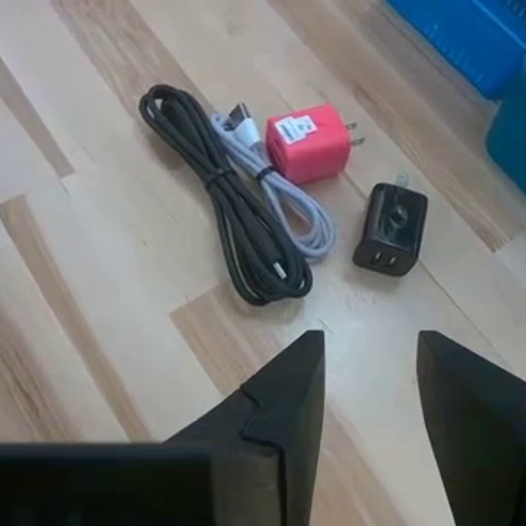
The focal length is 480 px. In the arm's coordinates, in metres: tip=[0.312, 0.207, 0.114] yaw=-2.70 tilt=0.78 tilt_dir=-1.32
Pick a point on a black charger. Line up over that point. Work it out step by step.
Black charger: pixel (390, 228)
Where the gripper would land: (298, 411)
Error right in the picture ≈ 0.042 m
Error up in the picture ≈ 0.089 m
Picture right, in the arm's axes = (cos(yaw), sin(yaw)) = (cos(-2.70), sin(-2.70)) = (-0.904, -0.427)
Picture up, in the arm's axes = (-sin(yaw), cos(yaw)) = (0.427, -0.904)
Move = error right × picture right + error up × picture up = 0.042 × (-0.904, -0.427) + 0.089 × (0.427, -0.904) = (0.000, -0.098) m
Target = tip + move = (0.312, 0.207) + (0.000, -0.098) = (0.312, 0.109) m
Distance to move = √(0.000² + (-0.098)²) = 0.098 m
Lined up before the move (within 0.02 m)? 0.098 ≥ 0.02, so no
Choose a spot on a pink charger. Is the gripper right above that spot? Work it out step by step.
Pink charger: pixel (307, 143)
Where the gripper would land: (298, 411)
Error right in the picture ≈ -0.003 m
Error up in the picture ≈ 0.137 m
Picture right, in the arm's axes = (cos(yaw), sin(yaw)) = (cos(-2.70), sin(-2.70)) = (-0.904, -0.427)
Picture up, in the arm's axes = (-sin(yaw), cos(yaw)) = (0.427, -0.904)
Move = error right × picture right + error up × picture up = -0.003 × (-0.904, -0.427) + 0.137 × (0.427, -0.904) = (0.061, -0.123) m
Target = tip + move = (0.312, 0.207) + (0.061, -0.123) = (0.373, 0.084) m
Distance to move = √(0.061² + (-0.123)²) = 0.137 m
Lined up (within 0.02 m)? 0.137 ≥ 0.02, so no
